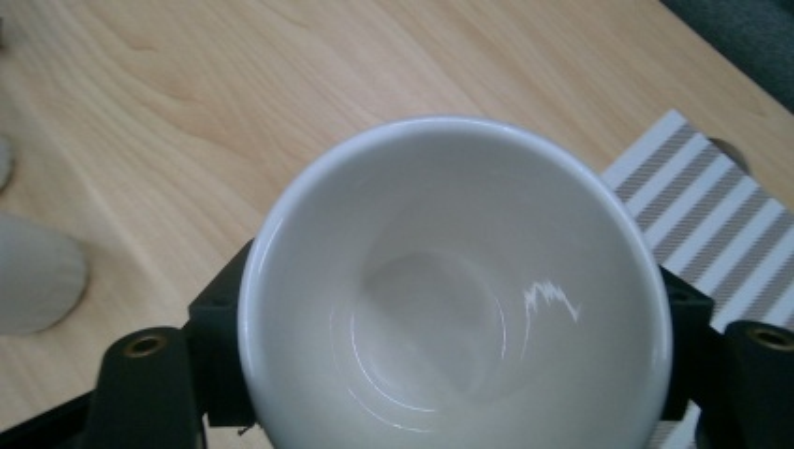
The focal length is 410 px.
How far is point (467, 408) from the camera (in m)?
0.093
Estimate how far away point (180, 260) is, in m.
0.248
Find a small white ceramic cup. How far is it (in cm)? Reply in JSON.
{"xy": [42, 260], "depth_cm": 20.3}
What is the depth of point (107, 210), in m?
0.253
